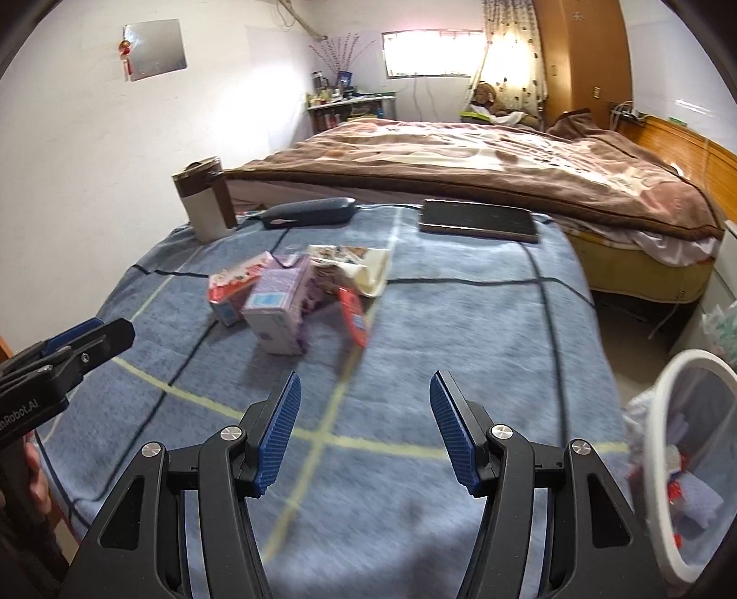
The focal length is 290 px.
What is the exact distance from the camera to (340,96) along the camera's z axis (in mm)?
2102

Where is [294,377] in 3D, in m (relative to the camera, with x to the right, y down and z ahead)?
(-0.030, 0.031, 0.110)

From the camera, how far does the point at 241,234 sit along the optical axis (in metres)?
0.41

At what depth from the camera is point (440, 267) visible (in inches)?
10.93

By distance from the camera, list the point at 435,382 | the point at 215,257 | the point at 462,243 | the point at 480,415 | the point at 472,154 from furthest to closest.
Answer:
1. the point at 472,154
2. the point at 215,257
3. the point at 462,243
4. the point at 435,382
5. the point at 480,415

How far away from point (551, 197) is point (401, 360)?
0.63 metres

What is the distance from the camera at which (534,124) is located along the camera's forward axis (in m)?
1.82

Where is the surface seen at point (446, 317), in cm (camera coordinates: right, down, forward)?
(6.3, 1.4, 22.7)

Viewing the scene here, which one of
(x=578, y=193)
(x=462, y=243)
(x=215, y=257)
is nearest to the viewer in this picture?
(x=462, y=243)

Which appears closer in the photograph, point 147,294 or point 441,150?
point 147,294

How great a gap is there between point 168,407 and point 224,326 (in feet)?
0.32

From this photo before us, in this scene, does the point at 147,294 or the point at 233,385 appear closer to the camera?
the point at 233,385

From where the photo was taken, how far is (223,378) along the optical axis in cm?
20.7

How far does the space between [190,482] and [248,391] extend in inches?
5.71

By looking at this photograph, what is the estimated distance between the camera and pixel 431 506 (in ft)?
0.40

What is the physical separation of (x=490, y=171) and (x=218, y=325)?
78.3 cm

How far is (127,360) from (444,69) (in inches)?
115.14

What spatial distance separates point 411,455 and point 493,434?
0.300 ft

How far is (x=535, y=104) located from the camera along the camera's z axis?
1770mm

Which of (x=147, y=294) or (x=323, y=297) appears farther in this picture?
(x=147, y=294)

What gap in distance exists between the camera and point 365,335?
0.22 metres

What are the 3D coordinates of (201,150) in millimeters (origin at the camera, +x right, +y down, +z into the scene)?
(-933, -847, 1257)

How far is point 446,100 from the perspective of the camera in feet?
6.95
